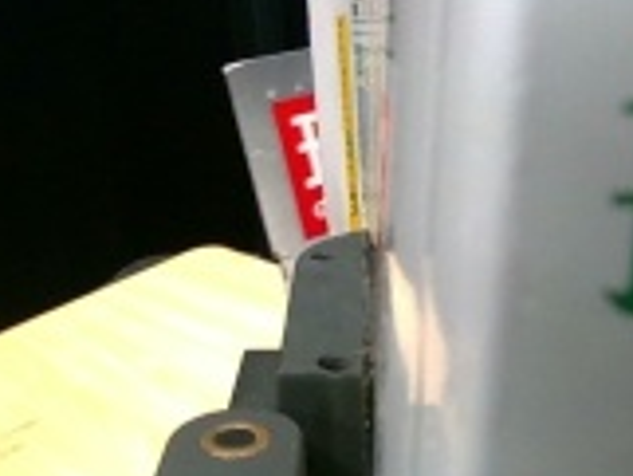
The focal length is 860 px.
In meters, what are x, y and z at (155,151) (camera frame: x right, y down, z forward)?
(-0.346, -0.187, 1.883)

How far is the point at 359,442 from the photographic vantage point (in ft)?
0.27

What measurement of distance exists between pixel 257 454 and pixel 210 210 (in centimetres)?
193.1

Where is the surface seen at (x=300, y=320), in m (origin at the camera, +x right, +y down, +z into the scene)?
(-0.002, 0.009, 0.094)

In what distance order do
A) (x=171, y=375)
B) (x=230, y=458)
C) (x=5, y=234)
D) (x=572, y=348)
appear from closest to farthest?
1. (x=572, y=348)
2. (x=230, y=458)
3. (x=171, y=375)
4. (x=5, y=234)

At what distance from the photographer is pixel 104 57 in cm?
173.8

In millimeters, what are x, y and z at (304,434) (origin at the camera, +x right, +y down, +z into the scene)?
(-1, 19, 83)

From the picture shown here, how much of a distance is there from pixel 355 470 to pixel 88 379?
59.5cm

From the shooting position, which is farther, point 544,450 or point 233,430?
point 233,430

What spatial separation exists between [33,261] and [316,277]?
1.73m

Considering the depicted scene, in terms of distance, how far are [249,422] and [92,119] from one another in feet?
5.75

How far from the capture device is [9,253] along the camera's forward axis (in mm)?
1706

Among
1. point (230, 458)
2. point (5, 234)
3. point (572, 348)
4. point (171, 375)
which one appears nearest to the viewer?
point (572, 348)

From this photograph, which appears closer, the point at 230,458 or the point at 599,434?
the point at 599,434

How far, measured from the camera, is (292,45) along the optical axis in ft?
5.91

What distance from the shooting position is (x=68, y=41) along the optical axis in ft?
5.50

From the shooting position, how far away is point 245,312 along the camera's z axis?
72.1cm

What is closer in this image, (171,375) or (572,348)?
(572,348)

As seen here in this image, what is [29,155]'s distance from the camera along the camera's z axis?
1678 millimetres

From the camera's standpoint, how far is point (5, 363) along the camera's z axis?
2.254 feet

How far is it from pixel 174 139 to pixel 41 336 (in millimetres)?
1216

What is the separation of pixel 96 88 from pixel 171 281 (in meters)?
1.06

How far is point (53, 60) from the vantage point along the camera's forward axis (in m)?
1.67
